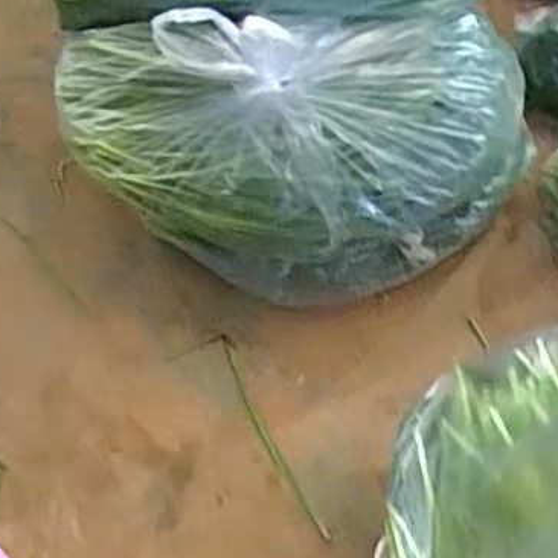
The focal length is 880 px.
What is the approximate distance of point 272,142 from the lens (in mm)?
802

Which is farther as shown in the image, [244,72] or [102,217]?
[102,217]

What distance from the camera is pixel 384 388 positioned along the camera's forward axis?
0.90m

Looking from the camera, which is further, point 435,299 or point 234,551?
point 435,299

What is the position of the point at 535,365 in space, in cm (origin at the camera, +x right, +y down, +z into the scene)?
(19.0, 6.4, 66.4)

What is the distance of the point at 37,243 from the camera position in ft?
3.36

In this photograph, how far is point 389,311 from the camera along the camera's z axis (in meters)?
0.92

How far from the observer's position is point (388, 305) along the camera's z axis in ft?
3.03

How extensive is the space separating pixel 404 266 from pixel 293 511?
27.5 centimetres

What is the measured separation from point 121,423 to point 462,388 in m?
0.34

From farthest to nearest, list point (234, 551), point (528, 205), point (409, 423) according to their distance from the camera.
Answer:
1. point (528, 205)
2. point (234, 551)
3. point (409, 423)

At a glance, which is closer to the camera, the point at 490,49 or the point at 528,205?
the point at 490,49

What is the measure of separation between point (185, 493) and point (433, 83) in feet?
1.47

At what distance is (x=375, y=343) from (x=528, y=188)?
264 millimetres

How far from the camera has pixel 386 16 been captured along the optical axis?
32.80 inches

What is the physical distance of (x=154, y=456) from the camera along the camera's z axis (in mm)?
858

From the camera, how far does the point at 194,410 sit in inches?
33.51

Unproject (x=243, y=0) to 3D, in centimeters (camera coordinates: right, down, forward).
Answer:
(-3.4, -26.3, 82.9)

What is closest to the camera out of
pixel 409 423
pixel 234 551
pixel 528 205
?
pixel 409 423

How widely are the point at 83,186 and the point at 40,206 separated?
0.06 m

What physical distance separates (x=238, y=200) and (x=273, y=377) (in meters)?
0.19

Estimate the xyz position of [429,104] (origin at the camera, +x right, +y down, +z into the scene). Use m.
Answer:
(0.136, -0.158, 0.806)

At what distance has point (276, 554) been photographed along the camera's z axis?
0.78 metres
